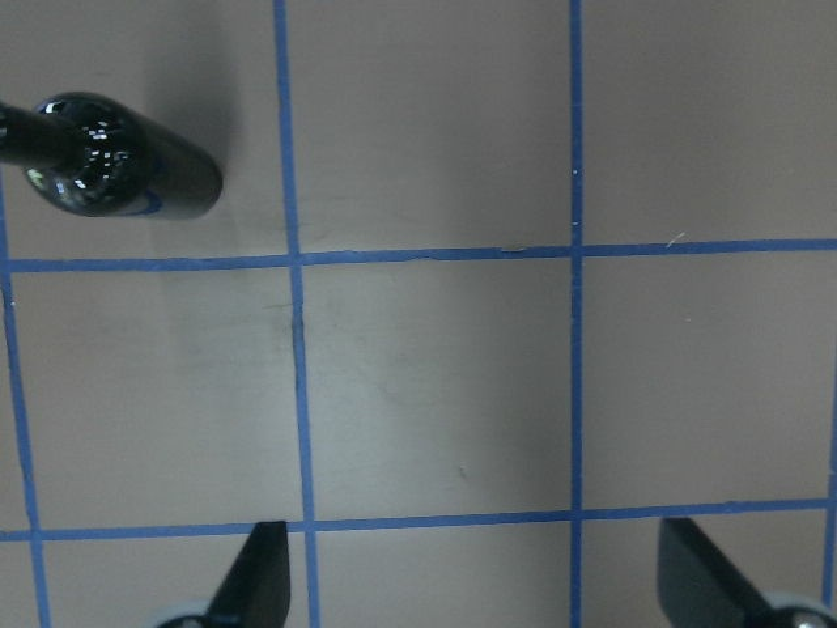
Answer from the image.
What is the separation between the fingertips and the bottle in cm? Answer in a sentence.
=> The Euclidean distance from the gripper fingertips to the bottle is 29.2 cm.
